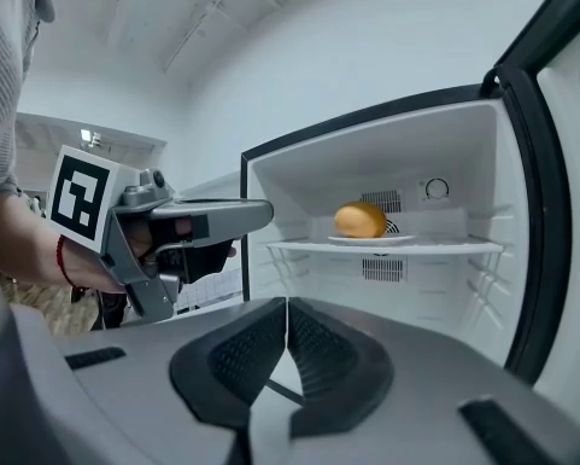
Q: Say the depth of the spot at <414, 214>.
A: 0.337 metres
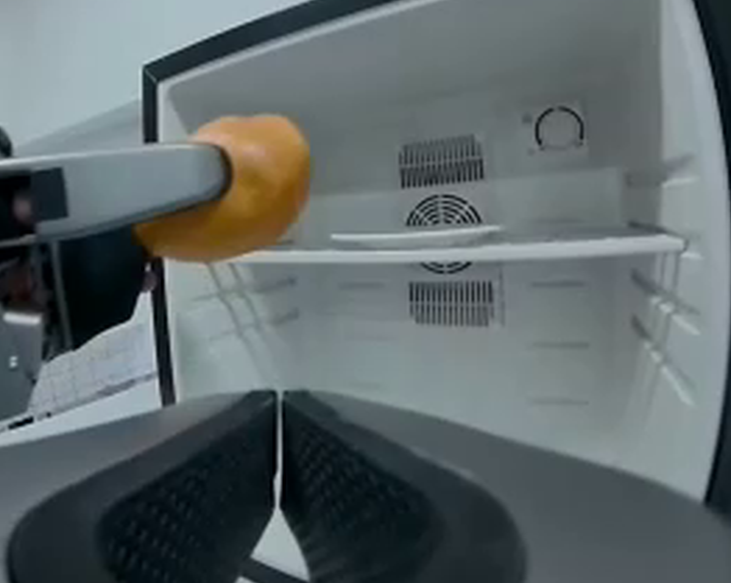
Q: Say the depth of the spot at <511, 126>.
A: 0.401 metres
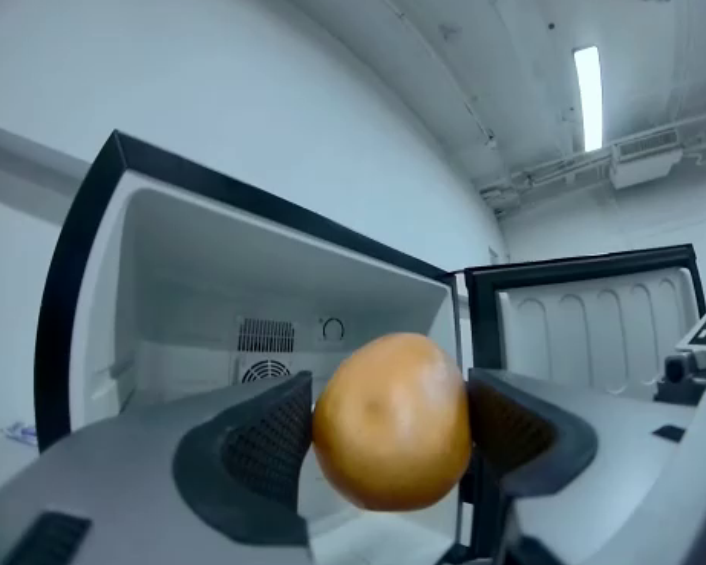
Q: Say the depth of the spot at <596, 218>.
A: 2.107 metres
